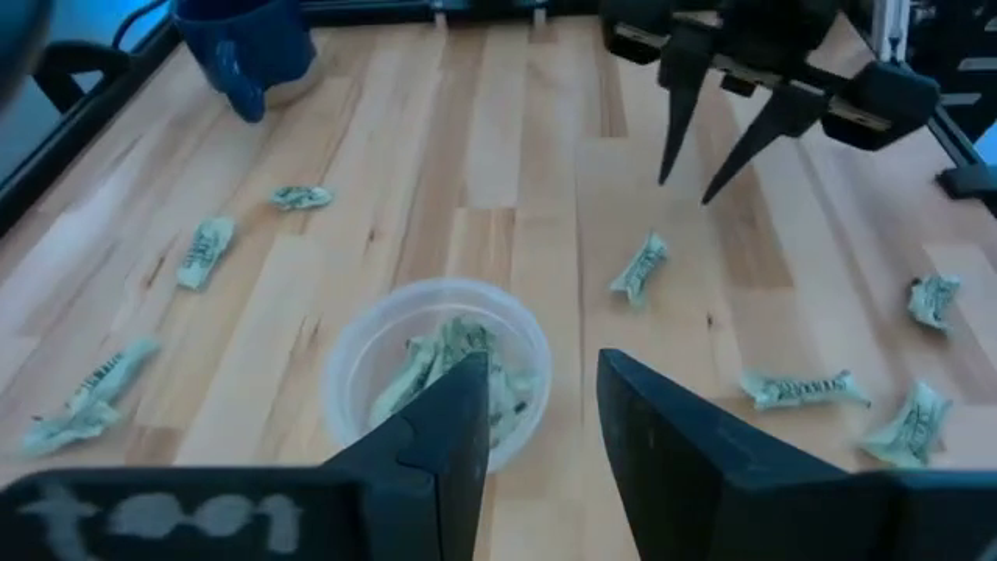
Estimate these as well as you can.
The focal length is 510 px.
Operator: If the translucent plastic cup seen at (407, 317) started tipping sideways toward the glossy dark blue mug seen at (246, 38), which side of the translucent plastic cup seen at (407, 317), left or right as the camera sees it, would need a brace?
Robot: left
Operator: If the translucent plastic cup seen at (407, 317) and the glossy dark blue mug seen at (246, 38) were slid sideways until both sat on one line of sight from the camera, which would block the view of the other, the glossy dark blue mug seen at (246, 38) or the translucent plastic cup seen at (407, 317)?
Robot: the translucent plastic cup
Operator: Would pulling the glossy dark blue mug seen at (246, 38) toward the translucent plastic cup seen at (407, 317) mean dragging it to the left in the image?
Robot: no
